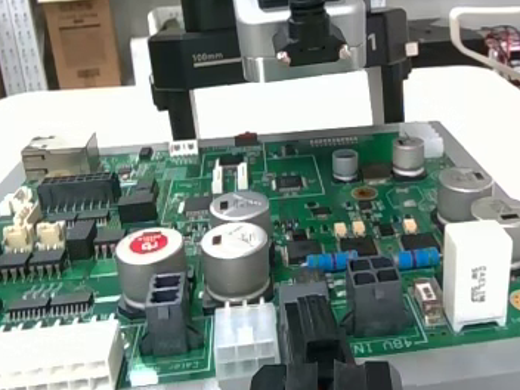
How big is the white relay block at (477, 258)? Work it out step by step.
True size ~ 2.7 cm
Endpoints: (477, 222), (477, 322)
Size in pixels = 322 - 222 = 100 px
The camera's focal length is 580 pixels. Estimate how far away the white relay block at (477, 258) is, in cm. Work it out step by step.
Depth = focal length * true size / size in pixels = 580 * 2.7 / 100 = 15.7 cm
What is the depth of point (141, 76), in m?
2.493
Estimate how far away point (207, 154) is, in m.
0.266
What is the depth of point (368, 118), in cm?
70.3
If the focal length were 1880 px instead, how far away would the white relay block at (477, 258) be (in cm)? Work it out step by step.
Depth = focal length * true size / size in pixels = 1880 * 2.7 / 100 = 50.8 cm
